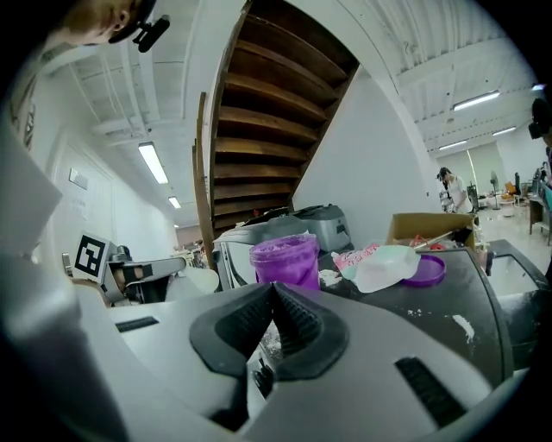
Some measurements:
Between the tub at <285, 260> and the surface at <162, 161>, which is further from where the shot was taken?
The surface at <162, 161>.
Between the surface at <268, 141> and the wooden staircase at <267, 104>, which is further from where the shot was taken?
The surface at <268, 141>.
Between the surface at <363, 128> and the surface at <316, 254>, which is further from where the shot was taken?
The surface at <363, 128>.
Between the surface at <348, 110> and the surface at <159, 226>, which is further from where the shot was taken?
The surface at <159, 226>.
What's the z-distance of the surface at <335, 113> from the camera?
117.2 centimeters.
